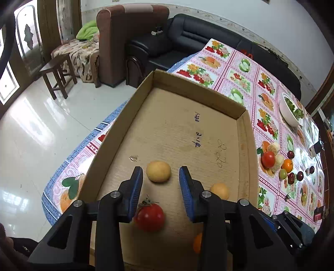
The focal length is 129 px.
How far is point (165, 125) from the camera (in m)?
0.201
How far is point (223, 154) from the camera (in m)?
0.192
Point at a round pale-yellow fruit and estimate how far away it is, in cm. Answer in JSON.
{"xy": [158, 171], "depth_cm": 14.0}
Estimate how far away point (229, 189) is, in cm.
16.3
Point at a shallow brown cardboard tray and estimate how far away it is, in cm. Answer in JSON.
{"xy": [246, 146], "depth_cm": 19.0}
